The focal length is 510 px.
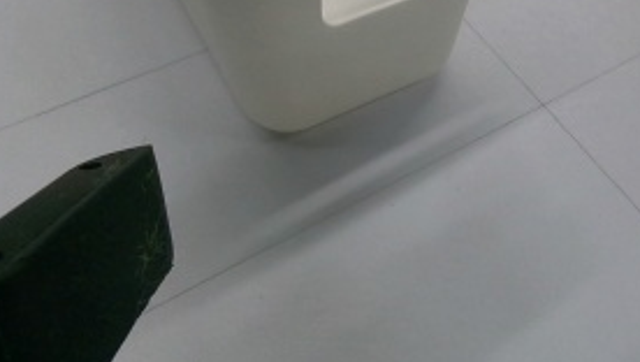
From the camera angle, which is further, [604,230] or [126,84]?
[126,84]

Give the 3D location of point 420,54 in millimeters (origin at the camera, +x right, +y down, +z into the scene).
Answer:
(37, -46, 182)

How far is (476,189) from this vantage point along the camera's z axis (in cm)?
18.0

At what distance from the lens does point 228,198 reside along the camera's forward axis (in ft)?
0.600

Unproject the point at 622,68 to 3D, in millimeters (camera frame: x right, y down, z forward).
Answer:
(131, -49, 205)

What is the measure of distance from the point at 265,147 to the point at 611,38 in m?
0.161

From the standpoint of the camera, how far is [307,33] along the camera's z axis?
0.146 meters

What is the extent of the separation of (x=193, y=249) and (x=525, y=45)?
16.1 centimetres

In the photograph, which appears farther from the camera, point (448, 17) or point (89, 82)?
point (89, 82)

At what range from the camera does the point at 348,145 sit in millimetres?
192

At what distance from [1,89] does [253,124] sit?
99 mm

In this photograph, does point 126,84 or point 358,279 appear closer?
point 358,279

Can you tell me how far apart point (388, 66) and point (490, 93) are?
0.169 ft

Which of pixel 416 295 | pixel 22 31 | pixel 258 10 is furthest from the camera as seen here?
pixel 22 31

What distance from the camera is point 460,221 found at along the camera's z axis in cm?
17.3

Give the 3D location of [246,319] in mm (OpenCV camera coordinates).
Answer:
(-22, 43, 160)

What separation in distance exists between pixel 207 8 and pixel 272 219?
7.1 centimetres

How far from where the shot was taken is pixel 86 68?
0.710 feet

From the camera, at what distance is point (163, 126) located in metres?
0.200

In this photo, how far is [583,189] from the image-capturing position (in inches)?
6.99

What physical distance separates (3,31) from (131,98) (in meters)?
0.067

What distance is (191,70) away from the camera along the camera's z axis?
214mm

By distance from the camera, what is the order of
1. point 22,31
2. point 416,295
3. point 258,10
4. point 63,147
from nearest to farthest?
point 258,10 < point 416,295 < point 63,147 < point 22,31
